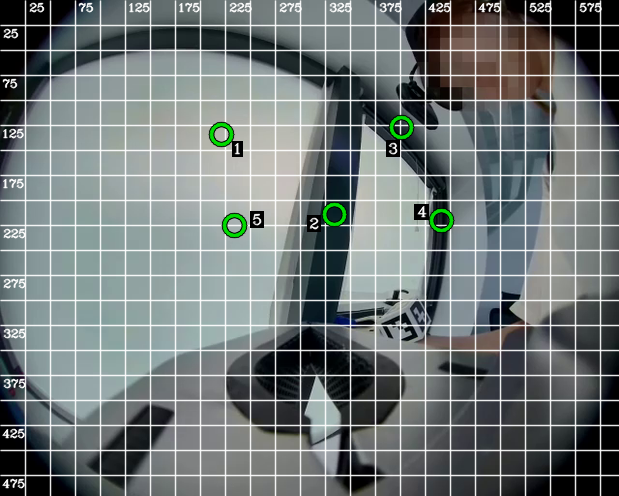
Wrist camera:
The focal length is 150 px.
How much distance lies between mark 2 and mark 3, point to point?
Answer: roughly 626 millimetres
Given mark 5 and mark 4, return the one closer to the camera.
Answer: mark 5
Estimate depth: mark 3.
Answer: roughly 483 millimetres
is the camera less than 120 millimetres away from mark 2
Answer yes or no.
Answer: no
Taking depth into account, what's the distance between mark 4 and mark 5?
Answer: roughly 1111 millimetres
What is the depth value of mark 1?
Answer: roughly 262 millimetres
